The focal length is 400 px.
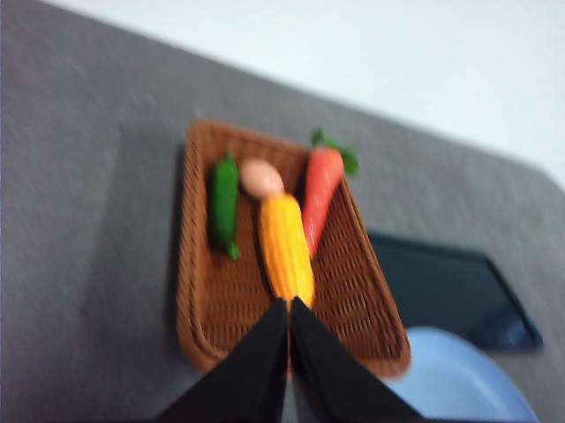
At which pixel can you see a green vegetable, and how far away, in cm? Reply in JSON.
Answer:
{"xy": [223, 204], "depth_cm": 40.5}

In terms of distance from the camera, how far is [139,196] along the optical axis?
0.414m

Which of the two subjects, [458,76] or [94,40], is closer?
[94,40]

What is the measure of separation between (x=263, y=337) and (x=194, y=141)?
0.342 m

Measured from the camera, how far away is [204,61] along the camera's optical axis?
0.682 m

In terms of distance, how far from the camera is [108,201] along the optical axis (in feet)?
1.285

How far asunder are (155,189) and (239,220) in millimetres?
95

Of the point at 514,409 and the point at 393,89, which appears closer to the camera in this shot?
the point at 514,409

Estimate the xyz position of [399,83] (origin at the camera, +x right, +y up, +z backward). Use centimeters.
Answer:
(23.0, 26.9, -83.8)

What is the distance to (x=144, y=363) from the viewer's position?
303mm

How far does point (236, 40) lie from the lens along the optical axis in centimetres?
70.4

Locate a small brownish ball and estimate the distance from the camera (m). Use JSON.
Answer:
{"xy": [260, 176], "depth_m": 0.447}

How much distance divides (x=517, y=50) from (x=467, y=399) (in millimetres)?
736

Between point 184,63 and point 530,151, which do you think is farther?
point 530,151

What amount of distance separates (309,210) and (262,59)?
0.412 m

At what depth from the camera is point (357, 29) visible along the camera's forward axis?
73.5cm

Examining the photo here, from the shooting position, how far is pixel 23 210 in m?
0.346

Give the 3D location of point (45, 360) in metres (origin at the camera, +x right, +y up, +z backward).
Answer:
(-0.167, -0.103, -0.276)

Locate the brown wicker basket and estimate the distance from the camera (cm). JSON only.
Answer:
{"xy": [211, 330], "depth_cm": 33.4}

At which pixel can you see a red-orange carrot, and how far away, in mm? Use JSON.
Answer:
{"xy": [319, 196], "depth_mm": 452}

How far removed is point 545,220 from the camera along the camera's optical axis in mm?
845

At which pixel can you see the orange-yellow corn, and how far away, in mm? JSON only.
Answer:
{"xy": [286, 248], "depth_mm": 375}
